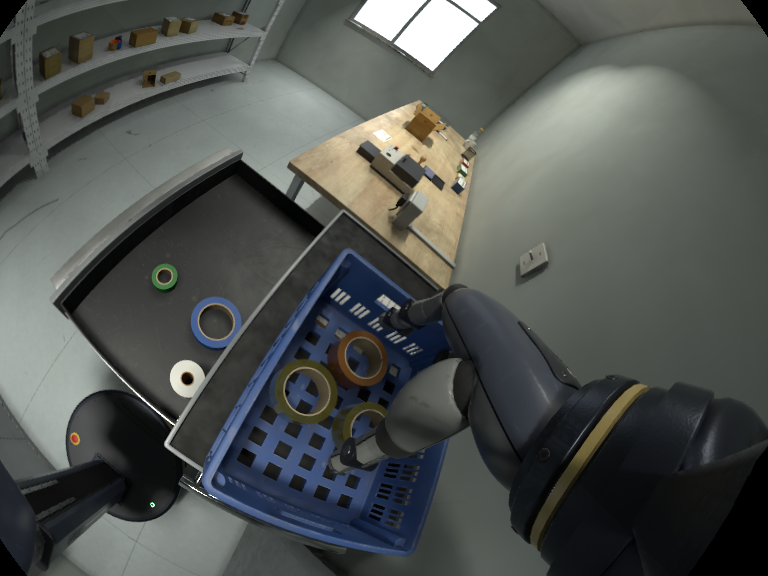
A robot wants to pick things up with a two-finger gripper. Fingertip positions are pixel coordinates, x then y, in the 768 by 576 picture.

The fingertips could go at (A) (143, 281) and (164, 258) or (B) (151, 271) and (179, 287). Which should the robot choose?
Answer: B

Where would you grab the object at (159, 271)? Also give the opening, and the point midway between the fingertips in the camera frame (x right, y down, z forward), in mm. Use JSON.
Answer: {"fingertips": [[149, 283], [181, 275]], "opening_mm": 80, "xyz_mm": [-478, -18, 473]}

